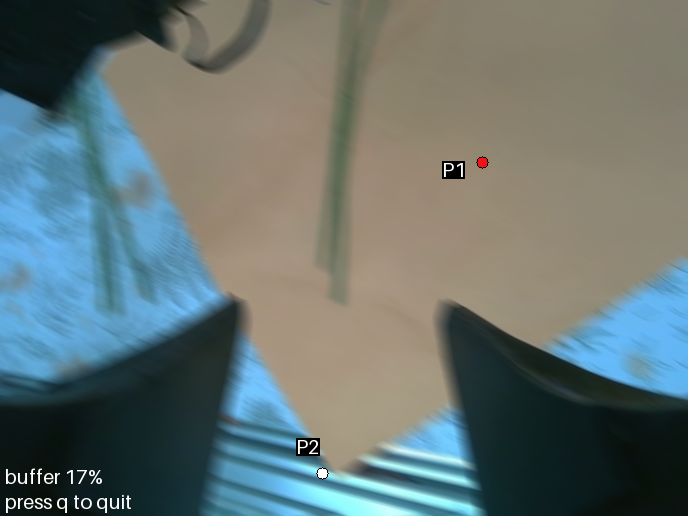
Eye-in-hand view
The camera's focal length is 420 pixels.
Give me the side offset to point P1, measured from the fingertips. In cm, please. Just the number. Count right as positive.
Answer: 10.9
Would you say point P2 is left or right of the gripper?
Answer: left
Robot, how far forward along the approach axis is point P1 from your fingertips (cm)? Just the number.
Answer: 19.1
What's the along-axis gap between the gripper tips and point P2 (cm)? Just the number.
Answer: 2.0
